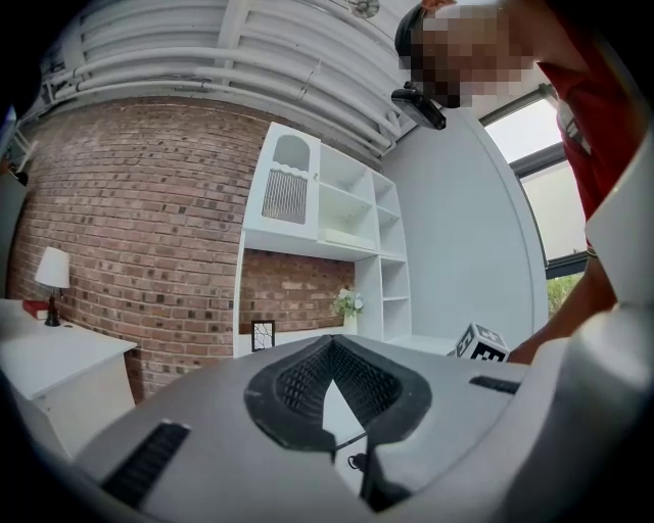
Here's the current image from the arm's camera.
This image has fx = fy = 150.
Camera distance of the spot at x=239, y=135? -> 88.2 cm.
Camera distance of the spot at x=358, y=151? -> 156.9 cm.
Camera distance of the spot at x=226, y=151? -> 81.8 cm.
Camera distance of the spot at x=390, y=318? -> 104.9 cm.
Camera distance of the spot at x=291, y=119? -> 115.9 cm.
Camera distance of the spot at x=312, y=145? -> 76.5 cm.
